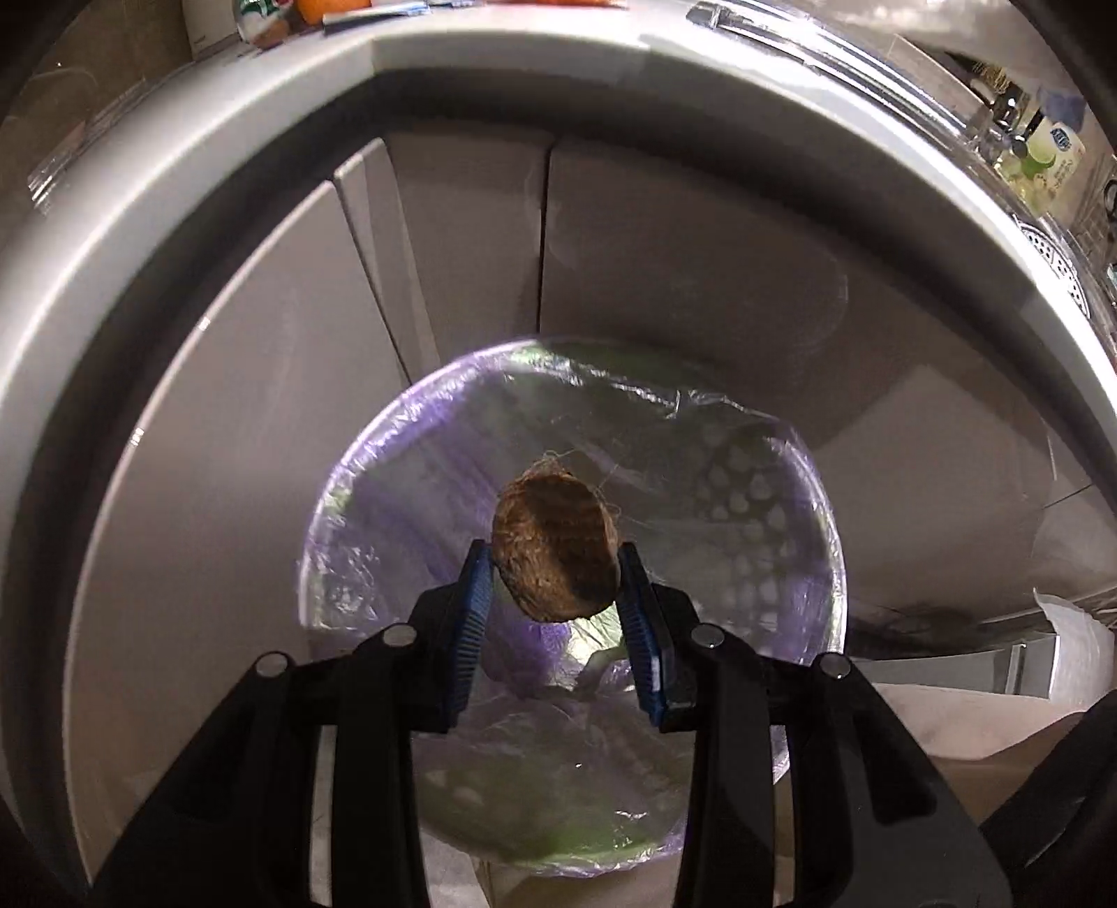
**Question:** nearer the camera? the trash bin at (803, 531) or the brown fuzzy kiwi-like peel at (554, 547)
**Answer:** The brown fuzzy kiwi-like peel is nearer the lens.

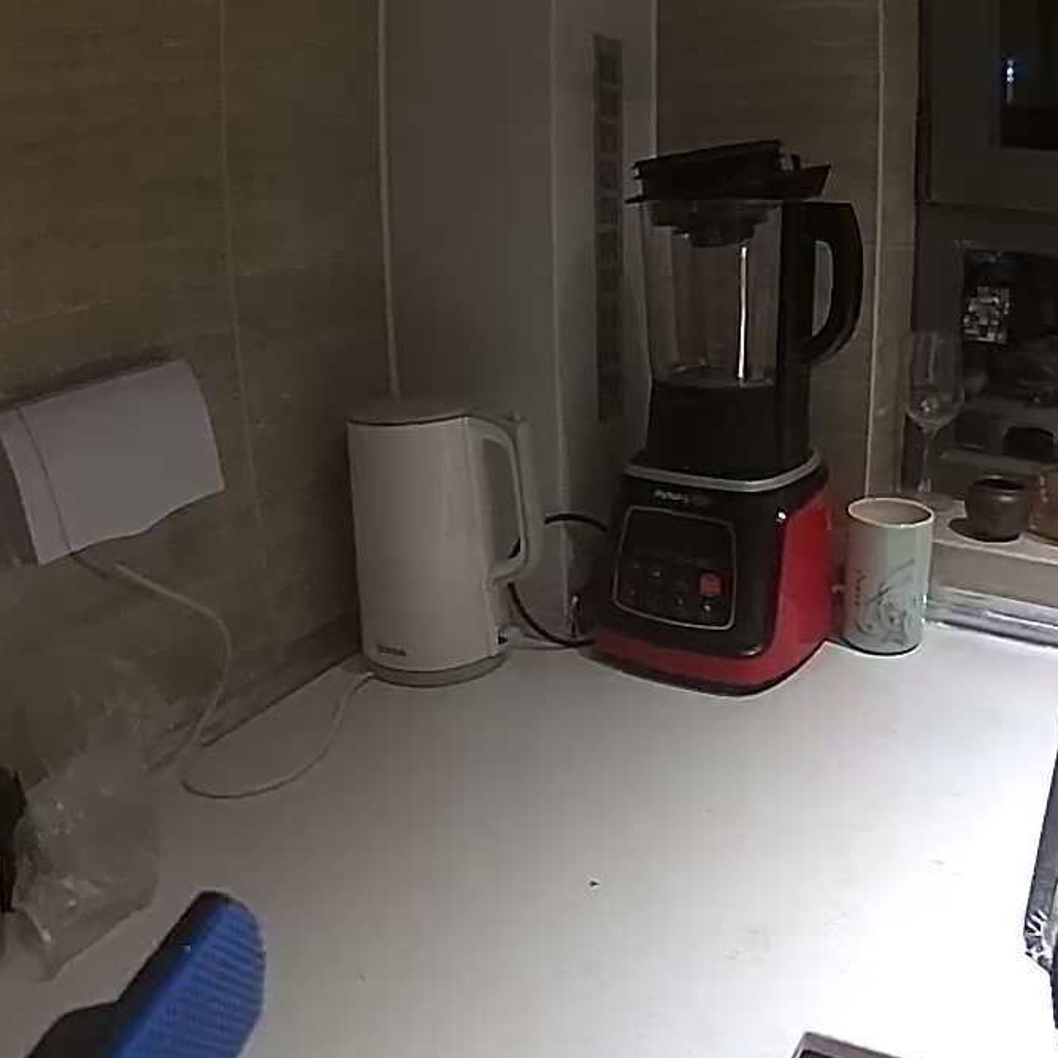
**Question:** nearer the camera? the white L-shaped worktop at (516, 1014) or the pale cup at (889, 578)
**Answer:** The white L-shaped worktop is nearer the lens.

